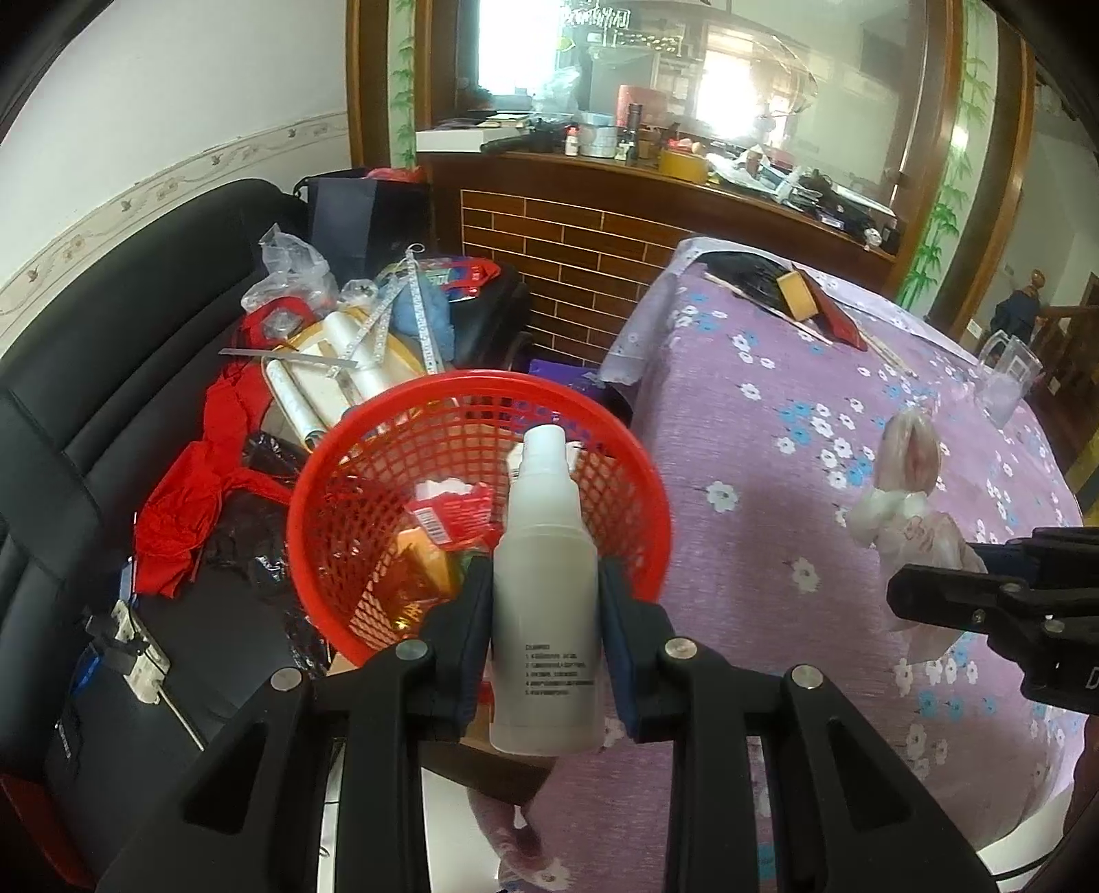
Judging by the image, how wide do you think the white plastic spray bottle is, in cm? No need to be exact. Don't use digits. three centimetres
